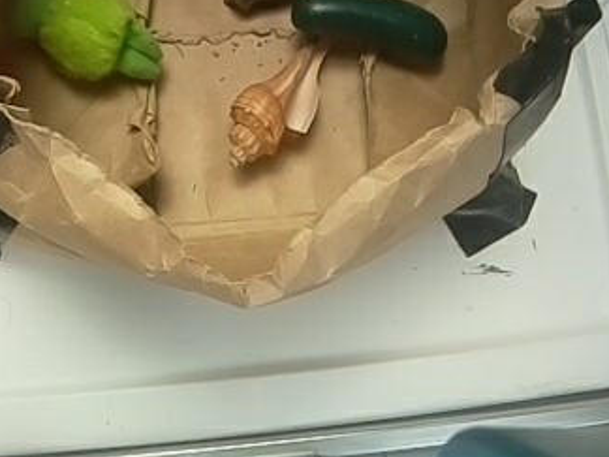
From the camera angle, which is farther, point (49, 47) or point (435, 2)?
point (435, 2)

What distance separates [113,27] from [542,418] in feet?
0.875

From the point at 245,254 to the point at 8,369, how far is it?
123 mm

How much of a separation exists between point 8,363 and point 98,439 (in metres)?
0.055

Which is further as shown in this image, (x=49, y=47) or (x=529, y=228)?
(x=529, y=228)

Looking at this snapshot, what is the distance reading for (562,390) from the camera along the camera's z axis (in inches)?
12.19

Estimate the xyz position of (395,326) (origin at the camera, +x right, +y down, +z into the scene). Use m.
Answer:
(0.043, 0.046, 0.301)

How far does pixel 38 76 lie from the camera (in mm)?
282

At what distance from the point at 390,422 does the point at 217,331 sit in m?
0.091

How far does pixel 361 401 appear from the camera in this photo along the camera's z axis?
0.292 meters

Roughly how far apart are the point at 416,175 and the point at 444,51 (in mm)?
135

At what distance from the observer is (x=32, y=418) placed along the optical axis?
26.4 centimetres

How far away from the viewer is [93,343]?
274 mm

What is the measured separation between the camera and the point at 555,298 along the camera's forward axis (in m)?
0.317

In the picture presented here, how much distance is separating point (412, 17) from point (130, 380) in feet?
0.685

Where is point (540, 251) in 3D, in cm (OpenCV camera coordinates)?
(11.2, 1.1, 31.9)

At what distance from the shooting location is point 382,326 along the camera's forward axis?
0.300 metres

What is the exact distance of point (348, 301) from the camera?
0.979 feet

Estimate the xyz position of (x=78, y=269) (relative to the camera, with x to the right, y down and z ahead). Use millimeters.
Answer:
(-104, 19, 278)

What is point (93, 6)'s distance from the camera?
0.854 feet
